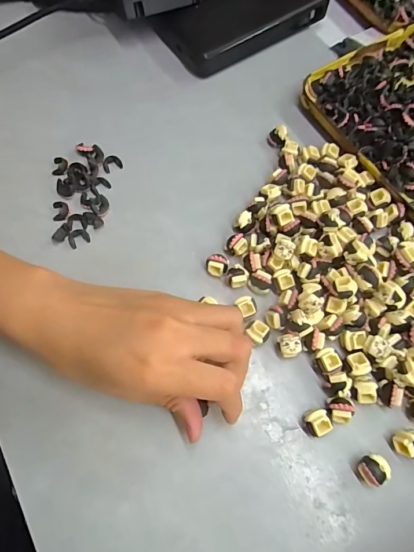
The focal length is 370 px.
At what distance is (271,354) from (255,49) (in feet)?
0.97

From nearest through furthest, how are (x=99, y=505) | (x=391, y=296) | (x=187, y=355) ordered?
1. (x=187, y=355)
2. (x=99, y=505)
3. (x=391, y=296)

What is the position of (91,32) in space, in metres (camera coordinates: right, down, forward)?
(-0.116, -0.245, 0.375)

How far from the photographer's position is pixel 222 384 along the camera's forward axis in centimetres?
19.3

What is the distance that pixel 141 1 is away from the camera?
334 millimetres

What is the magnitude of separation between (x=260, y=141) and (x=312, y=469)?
259 mm

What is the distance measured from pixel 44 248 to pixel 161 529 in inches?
8.17

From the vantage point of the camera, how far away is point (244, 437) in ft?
0.77

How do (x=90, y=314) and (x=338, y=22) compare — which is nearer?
(x=90, y=314)

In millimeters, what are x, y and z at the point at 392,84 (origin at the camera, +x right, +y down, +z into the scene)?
(167, -172, 339)

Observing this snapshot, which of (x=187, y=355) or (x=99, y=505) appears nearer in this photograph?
(x=187, y=355)

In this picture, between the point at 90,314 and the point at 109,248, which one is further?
the point at 109,248

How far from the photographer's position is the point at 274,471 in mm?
227

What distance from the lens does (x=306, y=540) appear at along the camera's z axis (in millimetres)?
213

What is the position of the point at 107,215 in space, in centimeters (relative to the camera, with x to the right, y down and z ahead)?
(-7.9, -4.8, 29.4)

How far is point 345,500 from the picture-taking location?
0.22 metres

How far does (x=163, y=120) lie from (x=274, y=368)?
235 millimetres

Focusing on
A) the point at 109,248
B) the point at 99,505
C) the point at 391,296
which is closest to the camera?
the point at 99,505

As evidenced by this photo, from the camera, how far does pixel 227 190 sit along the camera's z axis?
1.014 feet

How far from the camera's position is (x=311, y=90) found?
1.115ft

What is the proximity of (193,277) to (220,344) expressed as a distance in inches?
3.35

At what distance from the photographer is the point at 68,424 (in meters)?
0.23

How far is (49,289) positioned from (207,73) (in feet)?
0.85
